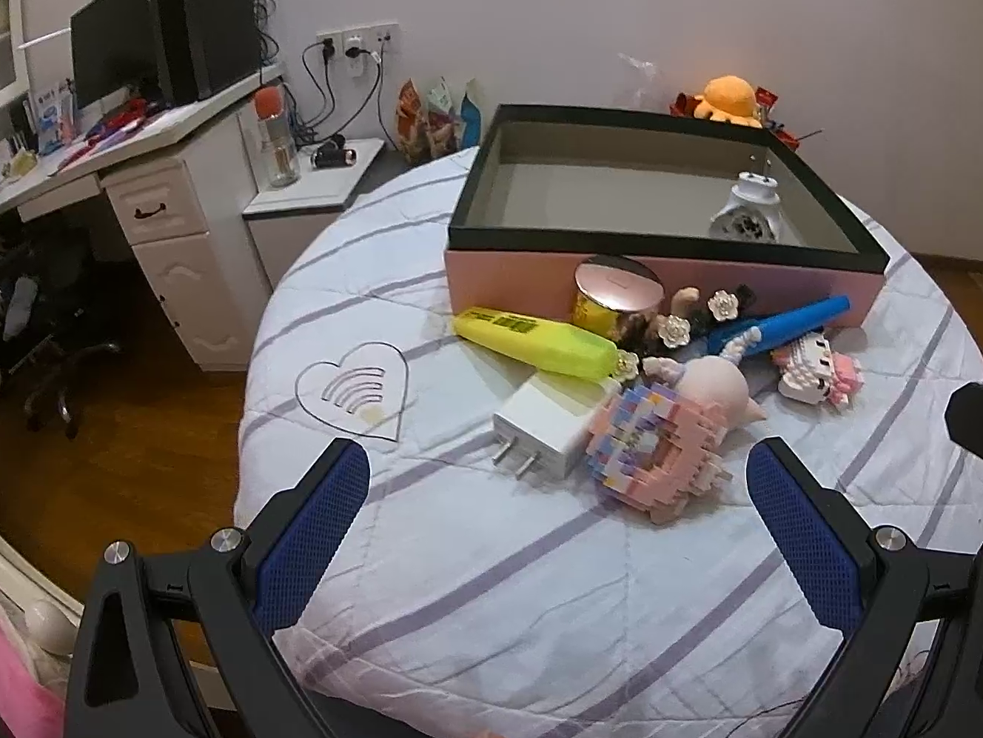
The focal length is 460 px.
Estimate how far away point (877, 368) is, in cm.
24.5
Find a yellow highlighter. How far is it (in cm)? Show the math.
Location: (550, 345)
Endpoints: (530, 364), (539, 317)
Size in pixels = sqrt((539 - 530)^2 + (364 - 317)^2) = 48 px
Real size ≈ 2.4 cm
Distance from the camera = focal length * real size / size in pixels = 460 * 2.4 / 48 = 23.0 cm
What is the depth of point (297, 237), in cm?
100.2
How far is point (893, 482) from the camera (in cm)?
18.2
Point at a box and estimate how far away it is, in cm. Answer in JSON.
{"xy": [562, 184], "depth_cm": 39.9}
